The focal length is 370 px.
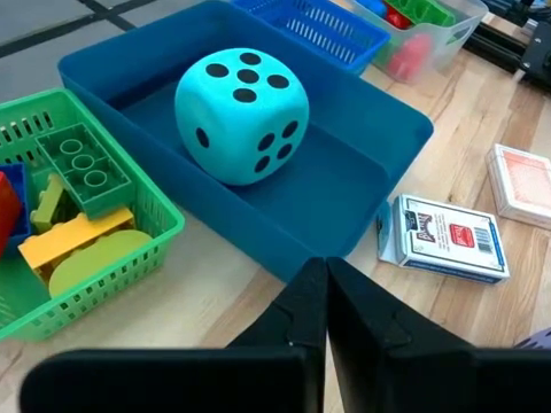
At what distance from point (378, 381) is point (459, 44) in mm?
530

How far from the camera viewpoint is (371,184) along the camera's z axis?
0.355m

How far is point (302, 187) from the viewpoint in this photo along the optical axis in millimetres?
338

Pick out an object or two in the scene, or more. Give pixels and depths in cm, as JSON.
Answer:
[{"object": "larger cyan dotted die", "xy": [241, 115], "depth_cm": 25.7}, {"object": "blue bin", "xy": [304, 231], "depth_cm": 31.0}]

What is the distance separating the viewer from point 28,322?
18.4cm

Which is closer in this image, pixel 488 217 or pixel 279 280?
pixel 279 280

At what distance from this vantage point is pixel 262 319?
0.223 feet

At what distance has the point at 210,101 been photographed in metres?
0.261

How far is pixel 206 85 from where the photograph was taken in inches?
10.38

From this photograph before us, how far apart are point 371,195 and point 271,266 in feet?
0.431

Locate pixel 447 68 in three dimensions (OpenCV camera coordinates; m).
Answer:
(0.245, -0.198, 0.518)

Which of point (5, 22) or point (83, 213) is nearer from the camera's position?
point (83, 213)

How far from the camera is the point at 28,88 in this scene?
1553mm

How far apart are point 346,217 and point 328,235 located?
2.8cm

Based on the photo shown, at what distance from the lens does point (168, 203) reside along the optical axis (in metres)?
0.233

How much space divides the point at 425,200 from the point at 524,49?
0.415 metres

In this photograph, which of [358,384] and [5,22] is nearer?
[358,384]

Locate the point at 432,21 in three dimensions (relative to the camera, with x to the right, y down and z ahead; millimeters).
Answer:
(207, -245, 480)
